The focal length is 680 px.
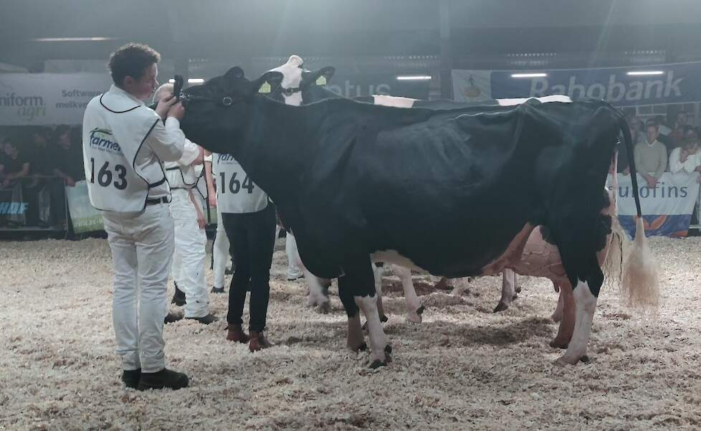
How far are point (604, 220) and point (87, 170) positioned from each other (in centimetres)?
312

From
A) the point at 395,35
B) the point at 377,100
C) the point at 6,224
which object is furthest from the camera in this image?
the point at 395,35

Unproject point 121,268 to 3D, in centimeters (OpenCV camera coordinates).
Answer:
(-128, 30, 382)

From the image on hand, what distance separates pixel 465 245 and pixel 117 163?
2.09 meters

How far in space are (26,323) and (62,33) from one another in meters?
10.4

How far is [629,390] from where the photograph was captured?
3.73 m

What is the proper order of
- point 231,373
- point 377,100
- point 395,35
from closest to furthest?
point 231,373 → point 377,100 → point 395,35

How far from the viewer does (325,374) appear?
406 cm

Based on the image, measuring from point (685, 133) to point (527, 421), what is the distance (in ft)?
32.3

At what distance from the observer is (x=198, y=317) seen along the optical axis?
5641mm

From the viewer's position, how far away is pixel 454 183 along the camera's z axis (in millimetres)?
4180

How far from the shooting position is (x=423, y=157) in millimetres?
4242

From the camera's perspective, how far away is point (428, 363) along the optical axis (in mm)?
4215

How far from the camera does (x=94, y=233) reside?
1146 cm

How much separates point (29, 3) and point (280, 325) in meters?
10.9

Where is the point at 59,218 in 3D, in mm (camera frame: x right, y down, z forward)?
(-4886, 48, 11430)

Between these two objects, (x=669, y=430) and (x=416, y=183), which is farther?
(x=416, y=183)

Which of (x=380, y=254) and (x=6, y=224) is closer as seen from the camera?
(x=380, y=254)

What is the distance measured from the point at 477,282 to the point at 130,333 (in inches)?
168

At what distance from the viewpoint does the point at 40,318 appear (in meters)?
5.91

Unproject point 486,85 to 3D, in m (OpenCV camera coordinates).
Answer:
(2.25, -2.15, 11.31)

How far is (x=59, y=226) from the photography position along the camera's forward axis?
11398 mm
